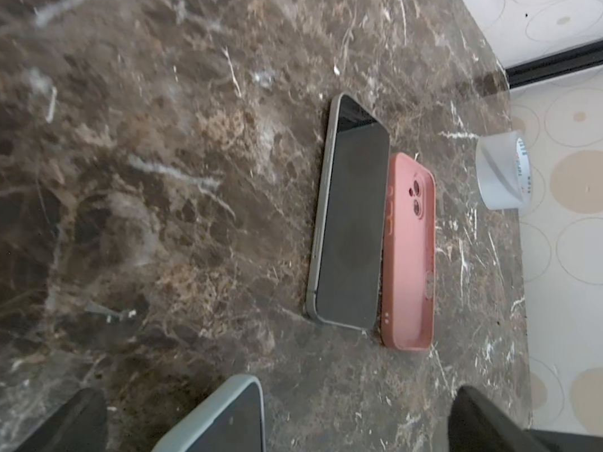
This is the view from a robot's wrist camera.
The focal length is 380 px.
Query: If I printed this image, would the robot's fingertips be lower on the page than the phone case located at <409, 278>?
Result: Yes.
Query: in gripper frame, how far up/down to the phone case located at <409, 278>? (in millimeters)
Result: Move the gripper 116 millimeters down.
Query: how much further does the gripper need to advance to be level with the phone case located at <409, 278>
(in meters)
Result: Looks like 0.195 meters.
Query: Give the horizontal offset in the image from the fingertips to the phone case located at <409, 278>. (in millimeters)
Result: That's 114 millimeters to the right.
